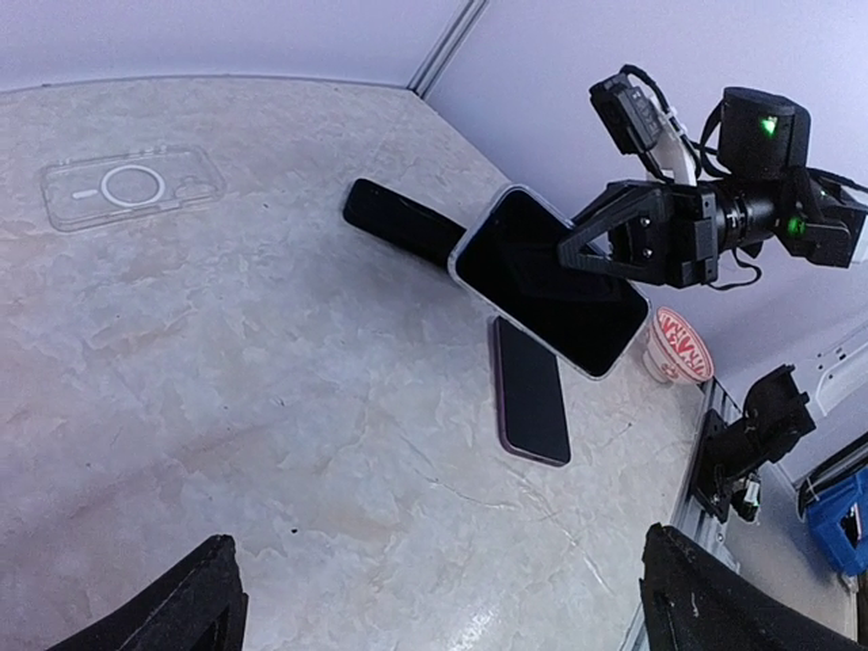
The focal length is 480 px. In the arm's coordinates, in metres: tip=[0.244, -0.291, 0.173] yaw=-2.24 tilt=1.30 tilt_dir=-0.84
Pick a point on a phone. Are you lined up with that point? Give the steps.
Phone: at (586, 318)
Where the gripper would land if lowered vertically: (269, 635)
Offset right in the picture ~ 0.151 m
Offset up in the picture ~ 0.199 m
Picture right, in the arm's axes = (cos(yaw), sin(yaw)) = (cos(-2.24), sin(-2.24)) = (-0.620, -0.784)
Picture up, in the arm's axes = (-sin(yaw), cos(yaw)) = (0.784, -0.620)
Move = offset right * picture right + offset up * picture up = 0.151 * (-0.620, -0.784) + 0.199 * (0.784, -0.620) = (0.062, -0.242) m
Goal = tip + move = (0.244, -0.291) + (0.062, -0.242) = (0.306, -0.533) m
Distance to move = sqrt(0.062**2 + (-0.242)**2) = 0.250 m
Lined up (within 0.02 m)? 0.250 >= 0.02, so no
